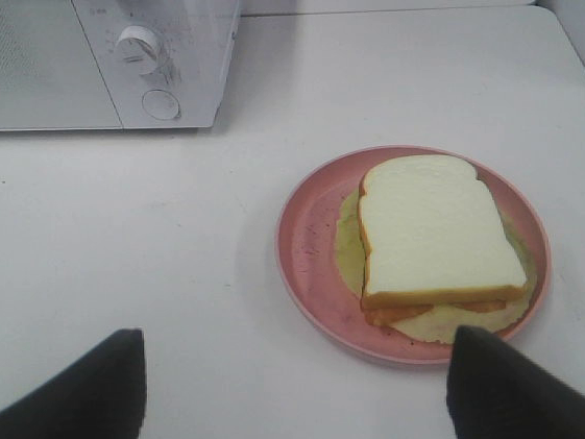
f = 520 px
Query: Should the end effector go left or right so it's aligned with the round pink plate at column 308, row 251? Return JSON.
Result: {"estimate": "right"}
Query: whats the distance gripper tips -> the sandwich at column 433, row 229
Report lengths in centimetres. Return JSON.
Result: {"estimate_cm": 27.8}
Query: I want to know how far the round pink plate at column 308, row 251 is from the camera. Report lengths in centimetres. Return JSON.
Result: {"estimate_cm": 42.9}
